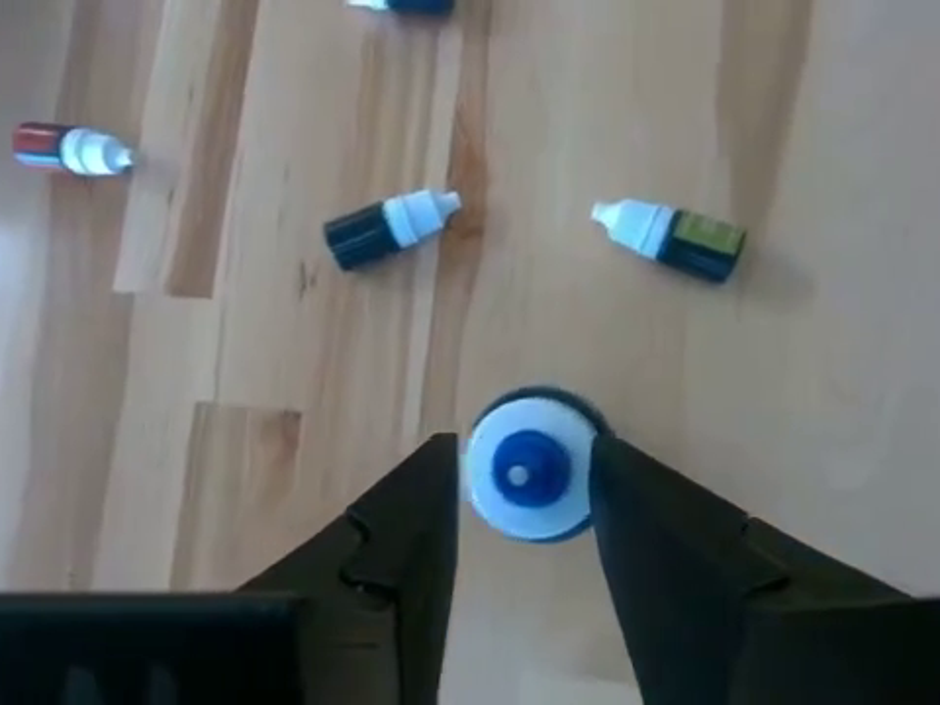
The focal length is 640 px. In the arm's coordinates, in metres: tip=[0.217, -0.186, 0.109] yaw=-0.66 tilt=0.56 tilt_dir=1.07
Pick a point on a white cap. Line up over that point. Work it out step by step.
White cap: at (527, 470)
Spot straight below the gripper: (535, 470)
Gap right in the picture ≈ -0.001 m
Gap up in the picture ≈ -0.001 m
Picture right, in the arm's axes = (cos(yaw), sin(yaw)) = (cos(-0.66), sin(-0.66)) = (0.790, -0.613)
Picture up, in the arm's axes = (-sin(yaw), cos(yaw)) = (0.613, 0.790)
Move = gap right · picture right + gap up · picture up = -0.001 · (0.790, -0.613) + (-0.001) · (0.613, 0.790) = (-0.001, 0.000) m
New position = tip + move = (0.217, -0.186) + (-0.001, 0.000) = (0.216, -0.186) m
Length of the move = √((-0.001)² + 0.000²) = 0.001 m
Already lined up (within 0.02 m)? 0.001 < 0.02, so yes
